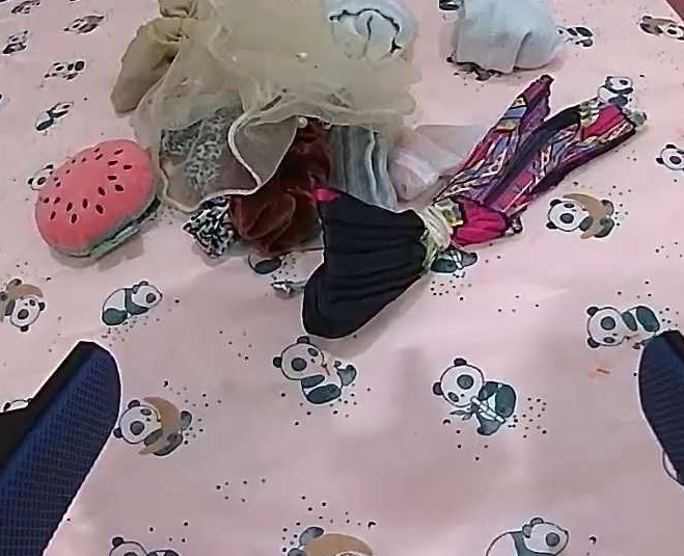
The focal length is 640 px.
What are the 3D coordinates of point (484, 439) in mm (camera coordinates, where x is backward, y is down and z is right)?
(-255, 68, 57)

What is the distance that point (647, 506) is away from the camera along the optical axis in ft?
0.733

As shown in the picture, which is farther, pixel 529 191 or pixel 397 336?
pixel 529 191

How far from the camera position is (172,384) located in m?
0.289

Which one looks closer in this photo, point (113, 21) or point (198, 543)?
point (198, 543)

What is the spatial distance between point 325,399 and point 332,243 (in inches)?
2.80

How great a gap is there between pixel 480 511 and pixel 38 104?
1.335 feet

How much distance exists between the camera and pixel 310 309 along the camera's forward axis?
10.78 inches

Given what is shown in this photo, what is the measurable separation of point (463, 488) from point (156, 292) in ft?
0.585

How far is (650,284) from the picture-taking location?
28.0 cm

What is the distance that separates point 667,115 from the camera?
34.3 centimetres

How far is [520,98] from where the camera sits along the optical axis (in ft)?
1.111

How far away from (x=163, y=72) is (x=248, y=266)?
151mm

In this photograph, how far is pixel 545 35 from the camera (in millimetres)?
354

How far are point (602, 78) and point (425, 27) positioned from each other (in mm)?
131

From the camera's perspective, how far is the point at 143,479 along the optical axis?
0.260m

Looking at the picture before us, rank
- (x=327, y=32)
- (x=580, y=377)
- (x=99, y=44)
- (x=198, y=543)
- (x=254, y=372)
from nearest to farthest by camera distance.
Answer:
1. (x=198, y=543)
2. (x=580, y=377)
3. (x=254, y=372)
4. (x=327, y=32)
5. (x=99, y=44)

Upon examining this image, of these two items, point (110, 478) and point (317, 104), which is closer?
point (110, 478)

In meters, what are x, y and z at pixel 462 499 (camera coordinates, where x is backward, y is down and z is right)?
(-0.241, 0.089, 0.046)

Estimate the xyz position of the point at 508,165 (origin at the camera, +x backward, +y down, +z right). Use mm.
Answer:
(-306, -54, 82)

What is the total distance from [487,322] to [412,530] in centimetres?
10.0

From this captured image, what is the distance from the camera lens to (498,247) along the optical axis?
30.7 cm

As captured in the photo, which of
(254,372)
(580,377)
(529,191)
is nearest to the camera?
(580,377)
